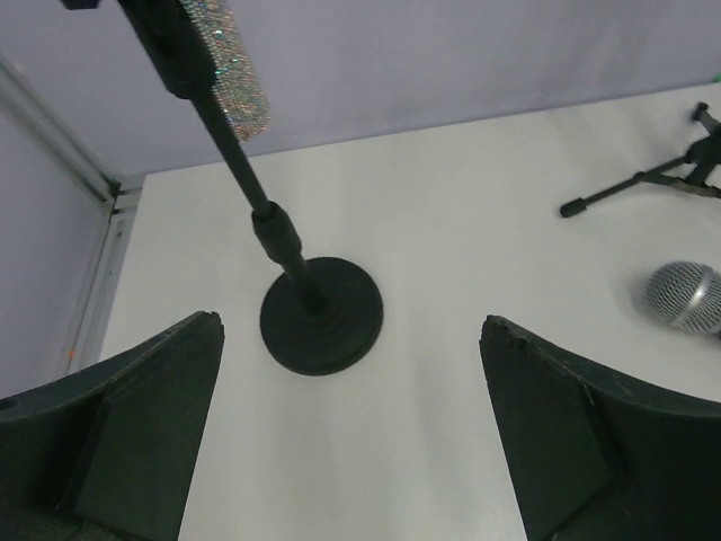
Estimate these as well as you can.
Q: In this image, is the microphone located at column 684, row 287 less than 10 cm from the tips of the fingers?
A: no
Q: Estimate the distance from the fingertips to the tripod located at column 704, row 152. Report lengths in centimeters. Digits only.
A: 35.7
